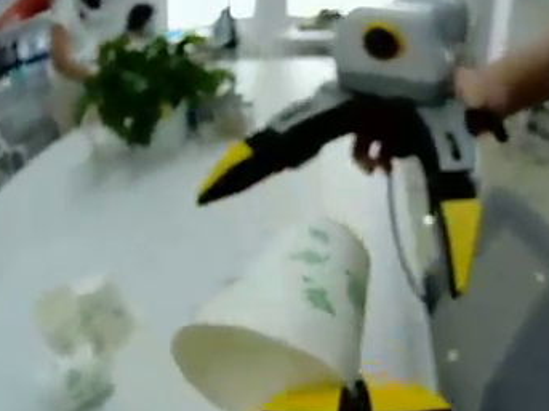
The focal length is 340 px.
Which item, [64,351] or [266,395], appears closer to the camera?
[266,395]

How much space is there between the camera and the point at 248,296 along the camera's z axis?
0.106 metres

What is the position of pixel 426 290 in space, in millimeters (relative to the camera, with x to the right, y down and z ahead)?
(200, 113, 411)

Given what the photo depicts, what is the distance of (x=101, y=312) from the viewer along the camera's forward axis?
0.355 meters

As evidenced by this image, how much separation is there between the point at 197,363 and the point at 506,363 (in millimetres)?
315

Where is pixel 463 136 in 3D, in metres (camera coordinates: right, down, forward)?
(0.110, -0.043, 0.178)

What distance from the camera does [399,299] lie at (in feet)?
1.289

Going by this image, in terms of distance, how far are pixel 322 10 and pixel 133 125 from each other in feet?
13.087

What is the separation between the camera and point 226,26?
2366mm

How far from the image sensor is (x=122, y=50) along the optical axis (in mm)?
703

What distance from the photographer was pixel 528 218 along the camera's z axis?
11.50 inches

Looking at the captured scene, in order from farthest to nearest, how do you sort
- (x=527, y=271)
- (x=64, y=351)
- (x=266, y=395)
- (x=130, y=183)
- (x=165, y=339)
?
(x=130, y=183)
(x=165, y=339)
(x=64, y=351)
(x=527, y=271)
(x=266, y=395)

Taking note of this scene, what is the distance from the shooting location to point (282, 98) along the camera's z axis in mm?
1145

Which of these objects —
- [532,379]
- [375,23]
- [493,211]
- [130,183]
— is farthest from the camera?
[130,183]

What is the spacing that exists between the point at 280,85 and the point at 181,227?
91.9cm

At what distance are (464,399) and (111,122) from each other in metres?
0.851

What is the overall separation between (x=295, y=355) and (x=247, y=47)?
5227 mm

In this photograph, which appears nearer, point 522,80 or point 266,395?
point 266,395

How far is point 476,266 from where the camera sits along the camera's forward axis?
358 mm

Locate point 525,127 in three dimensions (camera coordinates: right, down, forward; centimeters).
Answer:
(221.9, -77.8, 242.4)

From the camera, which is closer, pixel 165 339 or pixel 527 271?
pixel 527 271

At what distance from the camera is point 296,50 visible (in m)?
3.709

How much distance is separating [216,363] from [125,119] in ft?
2.452
